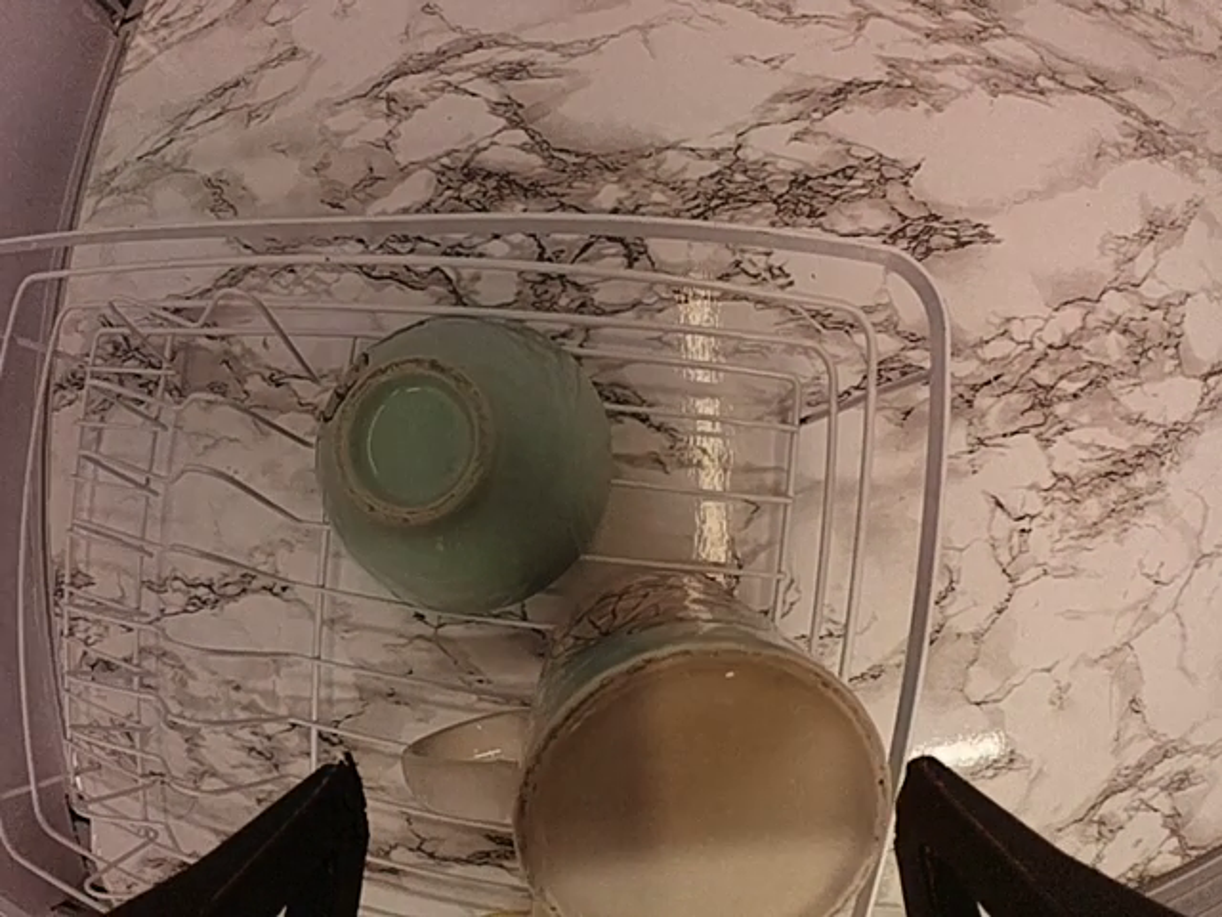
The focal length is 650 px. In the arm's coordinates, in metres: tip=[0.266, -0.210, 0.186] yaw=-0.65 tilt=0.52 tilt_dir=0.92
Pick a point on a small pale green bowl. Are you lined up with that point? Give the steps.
Small pale green bowl: at (464, 463)
Where the gripper would land: (630, 770)
Offset right in the picture ≈ -0.049 m
Offset up in the picture ≈ 0.066 m
Picture right, in the arm's axes = (cos(yaw), sin(yaw)) = (cos(-0.65), sin(-0.65)) = (0.796, -0.605)
Picture up, in the arm's axes = (-sin(yaw), cos(yaw)) = (0.605, 0.796)
Move = offset right · picture right + offset up · picture up = -0.049 · (0.796, -0.605) + 0.066 · (0.605, 0.796) = (0.001, 0.082) m
New position = tip + move = (0.266, -0.210) + (0.001, 0.082) = (0.267, -0.128) m
Distance to move = √(0.001² + 0.082²) = 0.082 m
Lined up (within 0.02 m)? 0.082 ≥ 0.02, so no
